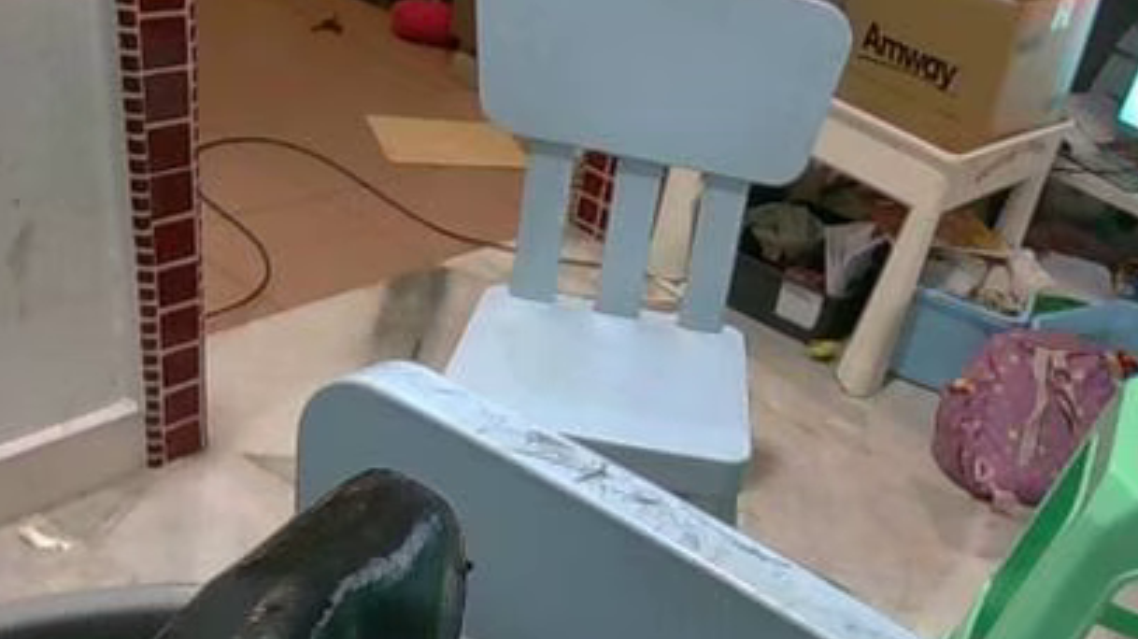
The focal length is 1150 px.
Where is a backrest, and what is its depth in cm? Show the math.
Position in the image: (660, 63)
Edge pixels: (487, 108), (804, 168)
Size in the image = sqrt((804 - 487)^2 + (168 - 108)^2) = 323 px
Physical size: about 32.2 cm
Depth = focal length * physical size / size in the image = 1150 * 32.2 / 323 = 114.6 cm
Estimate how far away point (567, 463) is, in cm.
39.1
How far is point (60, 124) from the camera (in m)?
1.018
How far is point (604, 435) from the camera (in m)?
1.037
